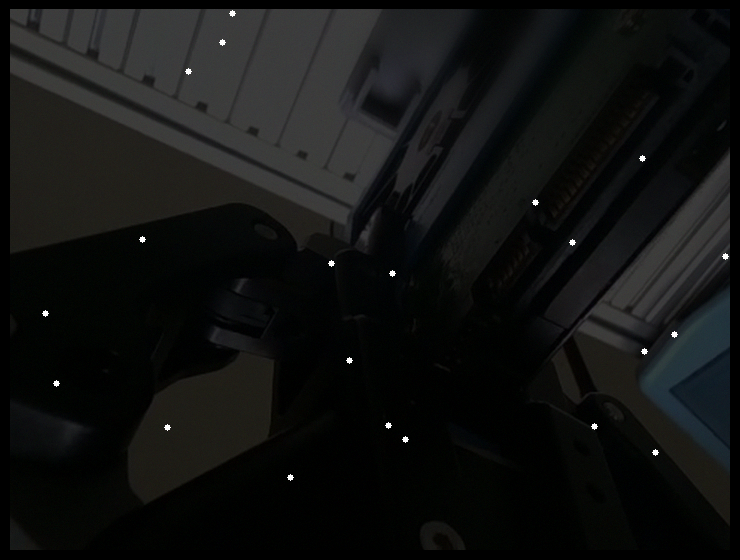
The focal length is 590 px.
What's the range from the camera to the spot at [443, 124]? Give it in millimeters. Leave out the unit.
145
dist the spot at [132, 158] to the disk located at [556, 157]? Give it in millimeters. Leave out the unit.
1374
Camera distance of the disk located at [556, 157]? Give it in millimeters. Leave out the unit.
93
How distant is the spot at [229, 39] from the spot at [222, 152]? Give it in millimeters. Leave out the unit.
83
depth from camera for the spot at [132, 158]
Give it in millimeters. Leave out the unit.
1328
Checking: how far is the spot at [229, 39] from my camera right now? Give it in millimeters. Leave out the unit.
423
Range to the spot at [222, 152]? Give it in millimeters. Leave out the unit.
462
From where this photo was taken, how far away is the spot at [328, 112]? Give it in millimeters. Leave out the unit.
445
